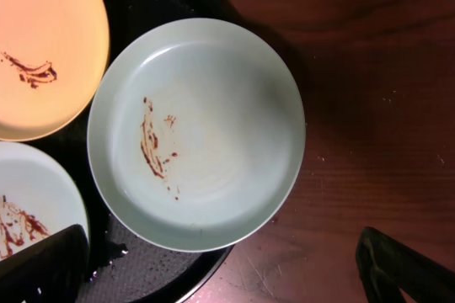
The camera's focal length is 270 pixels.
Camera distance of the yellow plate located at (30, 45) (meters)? It's 0.247 metres away.
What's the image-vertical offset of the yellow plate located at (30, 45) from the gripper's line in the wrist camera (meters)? Looks like 0.056 metres up.
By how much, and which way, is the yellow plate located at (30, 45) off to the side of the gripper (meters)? Close to 0.173 metres left.
